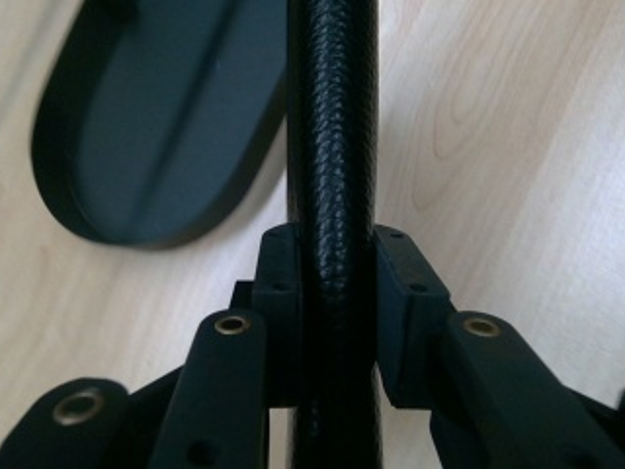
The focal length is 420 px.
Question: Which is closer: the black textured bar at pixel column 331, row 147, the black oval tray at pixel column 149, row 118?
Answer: the black textured bar

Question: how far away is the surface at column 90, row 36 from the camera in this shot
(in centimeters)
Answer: about 27.7 centimeters

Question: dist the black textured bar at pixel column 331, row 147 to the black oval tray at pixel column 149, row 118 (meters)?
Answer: about 0.225 meters

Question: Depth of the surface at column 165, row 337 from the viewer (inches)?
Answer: about 10.0 inches

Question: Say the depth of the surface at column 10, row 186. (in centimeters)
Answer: about 30.2 centimeters

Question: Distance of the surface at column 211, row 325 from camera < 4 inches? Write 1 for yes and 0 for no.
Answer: 1

